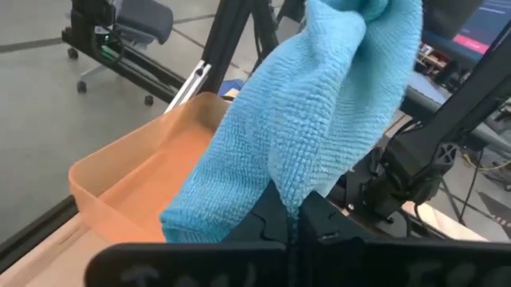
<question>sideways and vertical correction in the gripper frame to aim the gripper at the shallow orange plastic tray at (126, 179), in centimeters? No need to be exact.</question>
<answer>The gripper should go 17cm left and 9cm down.</answer>
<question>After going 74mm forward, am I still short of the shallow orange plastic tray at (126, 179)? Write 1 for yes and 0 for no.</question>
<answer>1</answer>
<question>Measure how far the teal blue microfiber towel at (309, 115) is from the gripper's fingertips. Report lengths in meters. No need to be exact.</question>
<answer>That's about 0.03m.</answer>
